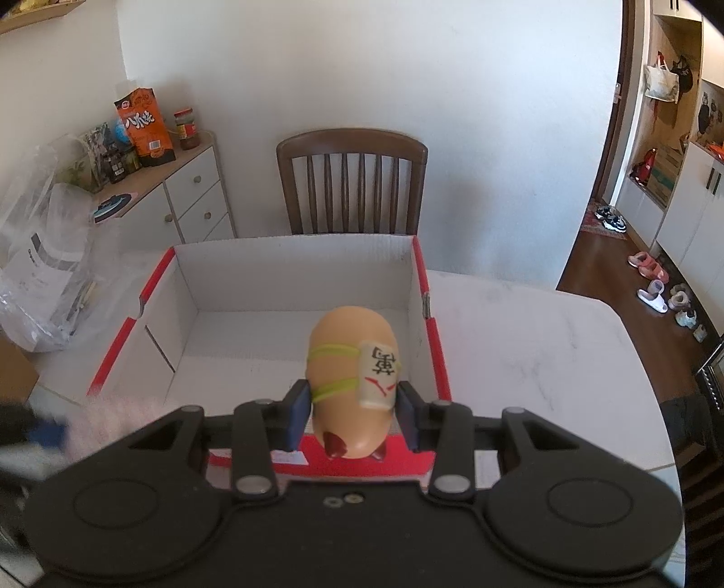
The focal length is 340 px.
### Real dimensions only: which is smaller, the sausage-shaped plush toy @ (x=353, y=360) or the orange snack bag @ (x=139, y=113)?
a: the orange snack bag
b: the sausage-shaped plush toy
b: the sausage-shaped plush toy

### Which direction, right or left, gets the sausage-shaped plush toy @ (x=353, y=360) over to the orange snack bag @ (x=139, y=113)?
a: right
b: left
b: left

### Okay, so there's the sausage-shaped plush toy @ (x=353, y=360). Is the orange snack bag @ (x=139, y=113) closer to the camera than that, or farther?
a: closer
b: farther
b: farther

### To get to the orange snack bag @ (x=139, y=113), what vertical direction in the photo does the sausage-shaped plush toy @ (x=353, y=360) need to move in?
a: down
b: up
b: up

